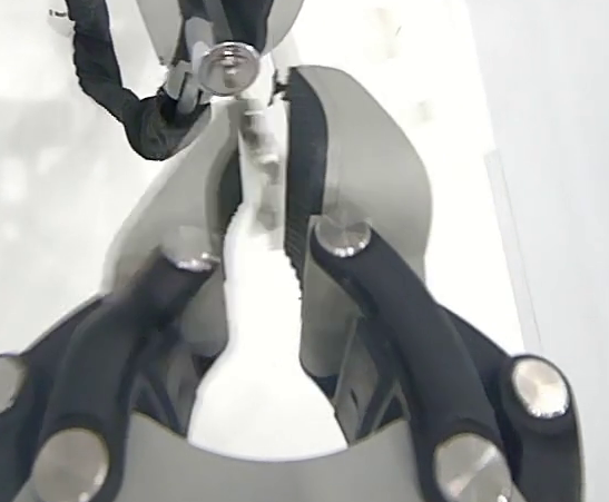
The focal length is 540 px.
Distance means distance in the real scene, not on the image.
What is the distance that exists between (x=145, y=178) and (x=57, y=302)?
0.110 m

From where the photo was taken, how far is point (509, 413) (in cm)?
7.5

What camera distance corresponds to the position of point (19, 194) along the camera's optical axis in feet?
1.257

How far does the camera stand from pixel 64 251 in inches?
16.06

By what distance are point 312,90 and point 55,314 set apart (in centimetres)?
37.1

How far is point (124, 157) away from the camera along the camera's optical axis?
0.413 meters

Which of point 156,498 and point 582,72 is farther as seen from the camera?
point 582,72

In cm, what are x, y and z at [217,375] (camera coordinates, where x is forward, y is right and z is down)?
(49.2, -7.7, 10.4)

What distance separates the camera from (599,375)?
1796 millimetres

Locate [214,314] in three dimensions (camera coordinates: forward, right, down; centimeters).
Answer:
(9.3, -1.5, 1.0)

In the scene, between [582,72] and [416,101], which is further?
[582,72]

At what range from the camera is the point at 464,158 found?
540mm

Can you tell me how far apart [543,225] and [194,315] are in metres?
1.643

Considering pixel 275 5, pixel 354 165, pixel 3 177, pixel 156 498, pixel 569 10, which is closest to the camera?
pixel 156 498

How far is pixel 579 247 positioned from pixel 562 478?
5.859 ft

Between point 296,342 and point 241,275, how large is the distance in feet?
0.287

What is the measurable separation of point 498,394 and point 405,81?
45.5cm

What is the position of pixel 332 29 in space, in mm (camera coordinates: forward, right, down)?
(441, 22, -190)

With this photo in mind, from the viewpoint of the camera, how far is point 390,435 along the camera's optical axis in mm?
71

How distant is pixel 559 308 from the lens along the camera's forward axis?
1.655 metres

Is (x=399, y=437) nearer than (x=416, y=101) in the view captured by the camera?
Yes

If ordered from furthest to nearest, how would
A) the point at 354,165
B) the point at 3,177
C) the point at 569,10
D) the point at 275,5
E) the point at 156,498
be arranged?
1. the point at 569,10
2. the point at 3,177
3. the point at 275,5
4. the point at 354,165
5. the point at 156,498

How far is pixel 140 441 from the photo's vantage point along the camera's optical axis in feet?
0.228
